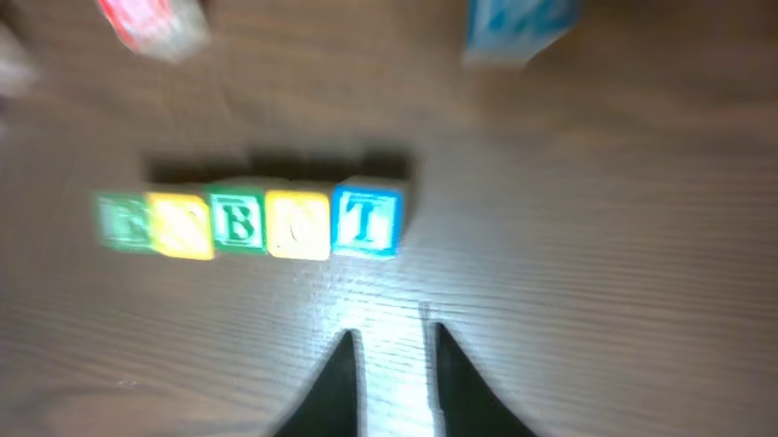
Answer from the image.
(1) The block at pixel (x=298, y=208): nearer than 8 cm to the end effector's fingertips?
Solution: No.
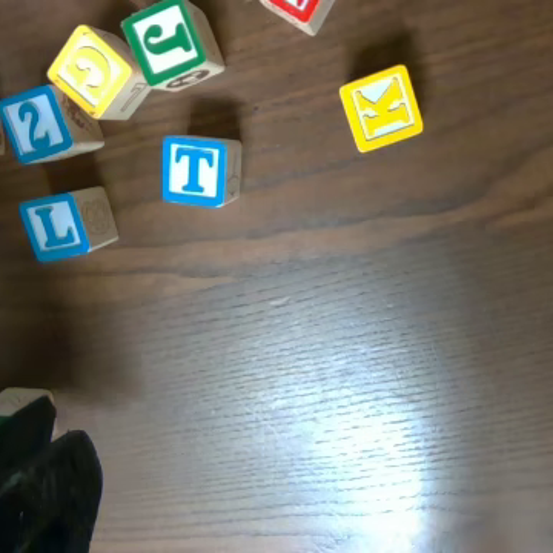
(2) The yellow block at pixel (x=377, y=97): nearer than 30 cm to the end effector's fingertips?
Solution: Yes.
